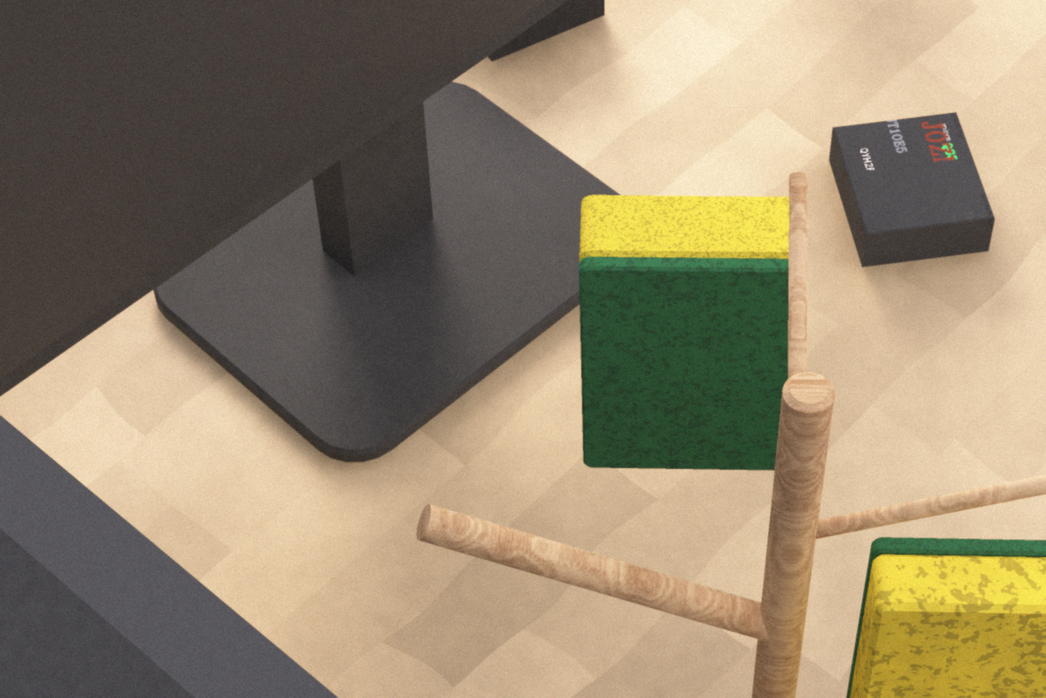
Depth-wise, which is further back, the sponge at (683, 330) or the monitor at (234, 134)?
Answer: monitor
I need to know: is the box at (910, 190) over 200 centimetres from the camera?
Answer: nope
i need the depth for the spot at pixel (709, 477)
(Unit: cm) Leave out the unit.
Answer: 111.9
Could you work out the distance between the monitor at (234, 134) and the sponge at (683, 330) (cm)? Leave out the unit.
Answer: 31.5
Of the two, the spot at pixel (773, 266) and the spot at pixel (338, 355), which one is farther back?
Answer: spot at pixel (338, 355)
